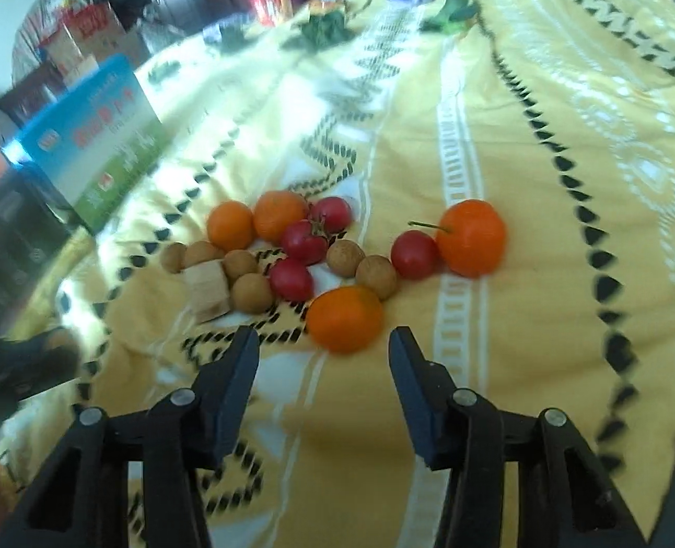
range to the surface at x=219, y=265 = 0.19 m.
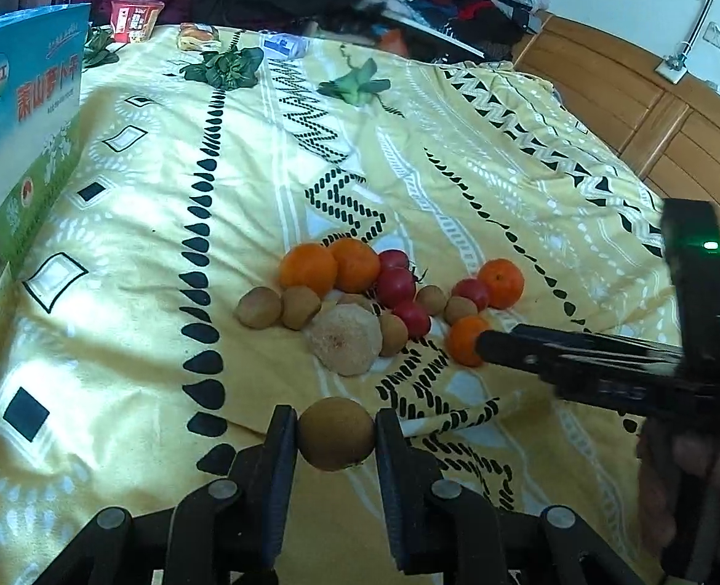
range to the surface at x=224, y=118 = 0.37 m.
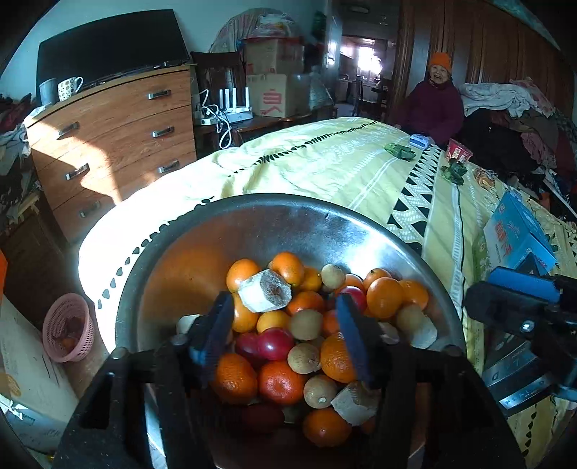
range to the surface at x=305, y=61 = 1.37 m.
